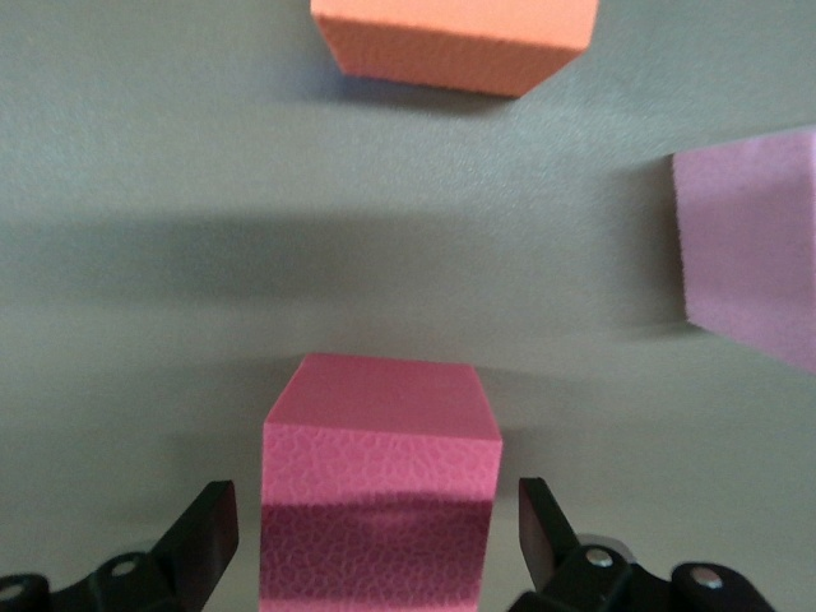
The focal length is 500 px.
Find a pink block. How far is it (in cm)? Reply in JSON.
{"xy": [752, 254], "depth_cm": 12.8}
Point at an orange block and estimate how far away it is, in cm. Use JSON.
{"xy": [453, 40], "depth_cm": 10.5}
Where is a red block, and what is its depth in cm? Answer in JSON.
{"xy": [380, 435], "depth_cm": 12.1}
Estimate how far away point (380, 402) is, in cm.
14.0
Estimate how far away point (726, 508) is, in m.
0.191
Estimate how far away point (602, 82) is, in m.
0.156
